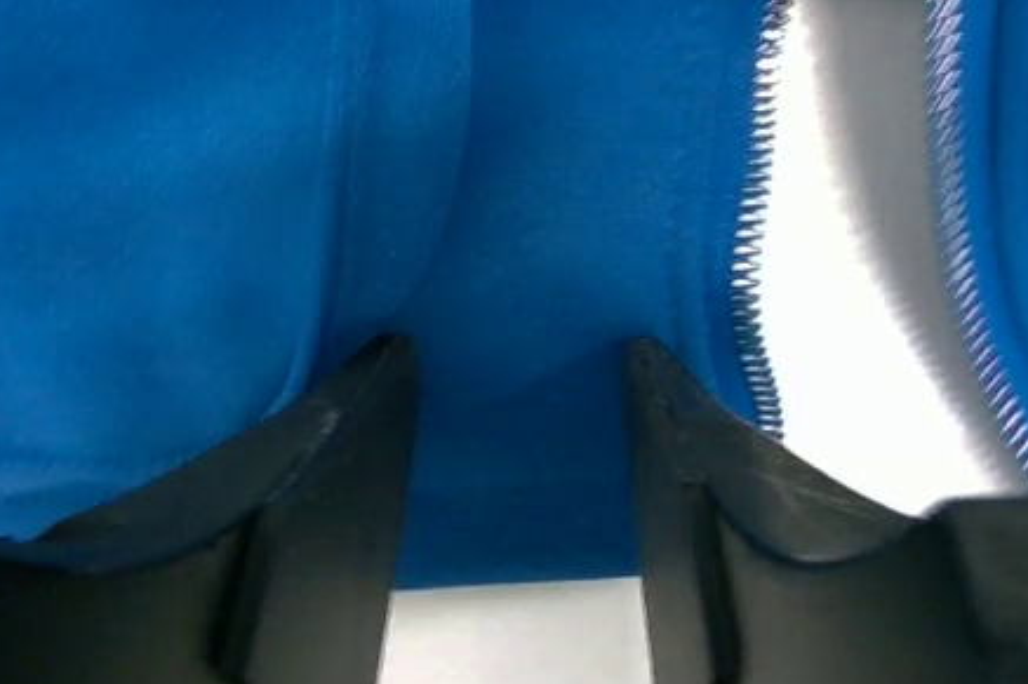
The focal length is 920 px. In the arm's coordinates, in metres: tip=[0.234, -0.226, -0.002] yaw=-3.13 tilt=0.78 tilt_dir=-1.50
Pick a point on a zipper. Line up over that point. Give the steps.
Zipper: at (746, 299)
Spot straight below the gripper: (516, 355)
Offset right in the picture ≈ 0.037 m
Offset up in the picture ≈ 0.010 m
Picture right, in the arm's axes = (cos(yaw), sin(yaw)) = (cos(-3.13), sin(-3.13)) = (-1.000, -0.012)
Picture up, in the arm's axes = (-sin(yaw), cos(yaw)) = (0.012, -1.000)
Move = offset right * picture right + offset up * picture up = 0.037 * (-1.000, -0.012) + 0.010 * (0.012, -1.000) = (-0.037, -0.010) m
Goal = tip + move = (0.234, -0.226) + (-0.037, -0.010) = (0.197, -0.236) m
Distance to move = sqrt((-0.037)^2 + (-0.010)^2) = 0.038 m
Lined up before moving (within 0.02 m)? 0.038 >= 0.02, so no
